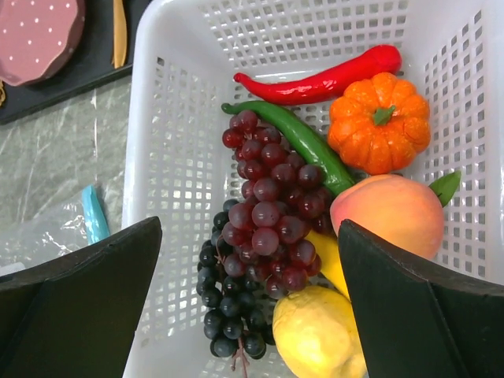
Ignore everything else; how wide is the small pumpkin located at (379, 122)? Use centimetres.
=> 7.6 centimetres
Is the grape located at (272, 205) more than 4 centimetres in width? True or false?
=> false
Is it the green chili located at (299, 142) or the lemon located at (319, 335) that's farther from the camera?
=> the green chili
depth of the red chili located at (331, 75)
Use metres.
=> 0.273 metres
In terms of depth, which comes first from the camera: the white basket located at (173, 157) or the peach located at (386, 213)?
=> the peach
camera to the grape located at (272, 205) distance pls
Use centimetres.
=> 23.4 centimetres
